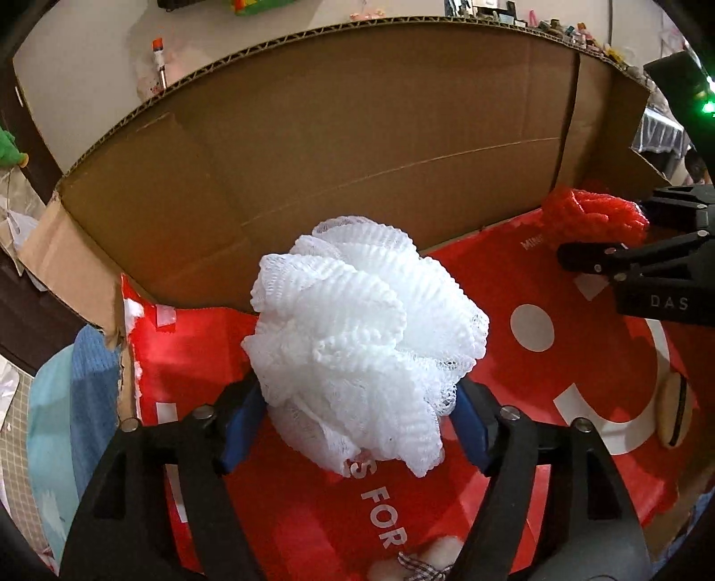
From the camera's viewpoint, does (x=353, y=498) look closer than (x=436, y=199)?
Yes

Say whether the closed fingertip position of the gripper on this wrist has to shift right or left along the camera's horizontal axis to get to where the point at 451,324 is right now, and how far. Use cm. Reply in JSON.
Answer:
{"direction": "right", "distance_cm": 3.1}

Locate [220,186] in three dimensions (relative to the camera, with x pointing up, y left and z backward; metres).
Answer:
(0.040, 0.055, -0.098)

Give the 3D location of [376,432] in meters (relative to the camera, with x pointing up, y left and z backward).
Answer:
(-0.046, -0.006, -0.077)

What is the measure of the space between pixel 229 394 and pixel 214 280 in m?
0.07

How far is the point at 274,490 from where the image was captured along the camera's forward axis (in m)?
0.10

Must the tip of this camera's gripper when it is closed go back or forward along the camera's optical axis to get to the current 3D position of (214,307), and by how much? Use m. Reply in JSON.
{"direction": "forward", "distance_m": 0.020}

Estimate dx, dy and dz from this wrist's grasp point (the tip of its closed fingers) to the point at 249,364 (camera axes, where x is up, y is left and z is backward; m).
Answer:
(-0.010, 0.060, -0.013)

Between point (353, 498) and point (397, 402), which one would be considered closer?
point (397, 402)

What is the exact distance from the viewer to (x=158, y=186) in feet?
0.28

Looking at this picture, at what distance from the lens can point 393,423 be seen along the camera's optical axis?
0.247 ft

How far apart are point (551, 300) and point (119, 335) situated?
9.50 inches

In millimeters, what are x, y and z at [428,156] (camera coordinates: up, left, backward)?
(63, -36, -121)

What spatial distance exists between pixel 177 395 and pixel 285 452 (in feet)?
0.20

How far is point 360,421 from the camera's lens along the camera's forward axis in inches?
3.04

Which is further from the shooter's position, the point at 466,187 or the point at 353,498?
the point at 466,187

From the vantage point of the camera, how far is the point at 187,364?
123 millimetres

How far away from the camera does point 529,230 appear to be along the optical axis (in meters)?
0.17

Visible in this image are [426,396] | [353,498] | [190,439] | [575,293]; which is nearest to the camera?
[190,439]

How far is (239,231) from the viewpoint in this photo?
11.9 cm

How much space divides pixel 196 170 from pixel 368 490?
0.16 m

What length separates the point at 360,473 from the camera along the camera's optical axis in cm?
11.0

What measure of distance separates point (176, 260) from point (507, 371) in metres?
0.18

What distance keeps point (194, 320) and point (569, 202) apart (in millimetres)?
229

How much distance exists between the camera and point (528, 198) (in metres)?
0.17

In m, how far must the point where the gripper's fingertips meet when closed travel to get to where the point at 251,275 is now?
0.07

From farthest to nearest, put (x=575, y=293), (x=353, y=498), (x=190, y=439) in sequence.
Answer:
(x=575, y=293) > (x=353, y=498) > (x=190, y=439)
